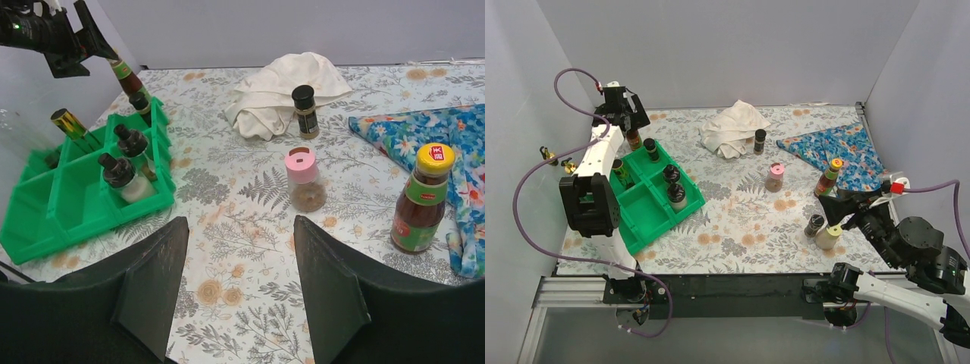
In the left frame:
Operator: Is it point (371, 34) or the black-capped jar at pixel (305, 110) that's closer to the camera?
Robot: The black-capped jar at pixel (305, 110)
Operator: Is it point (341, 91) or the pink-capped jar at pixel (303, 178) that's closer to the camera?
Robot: The pink-capped jar at pixel (303, 178)
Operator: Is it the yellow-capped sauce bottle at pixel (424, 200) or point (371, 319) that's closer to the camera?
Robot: Point (371, 319)
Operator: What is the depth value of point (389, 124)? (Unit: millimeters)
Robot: Approximately 525 millimeters
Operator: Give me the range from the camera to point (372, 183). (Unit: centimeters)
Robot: Approximately 50.7 centimeters
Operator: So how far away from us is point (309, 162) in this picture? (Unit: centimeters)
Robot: Approximately 43.7 centimeters
